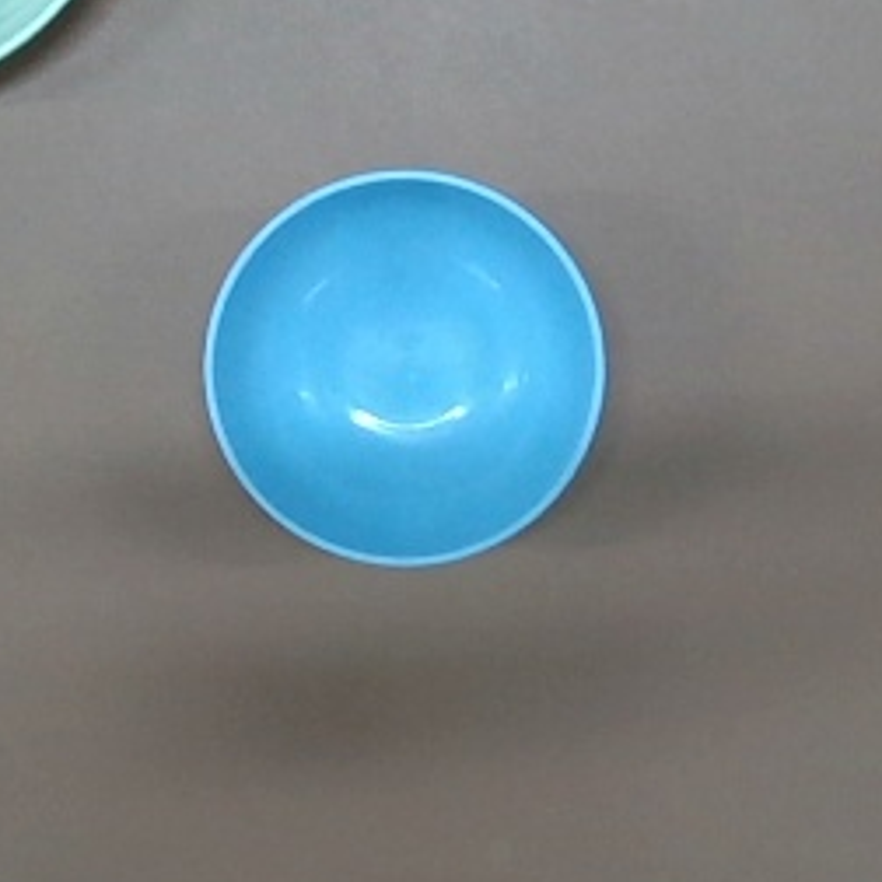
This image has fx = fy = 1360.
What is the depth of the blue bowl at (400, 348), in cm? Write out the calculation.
Real size ≈ 13.6 cm
Edge pixels: (204, 369), (603, 369)
Apparent size = 603 - 204 = 399 px
Depth = focal length · real size / apparent size = 1360 · 13.6 / 399 = 46.4 cm
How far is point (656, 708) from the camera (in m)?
0.539
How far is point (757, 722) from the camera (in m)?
0.540
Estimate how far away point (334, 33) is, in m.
0.484
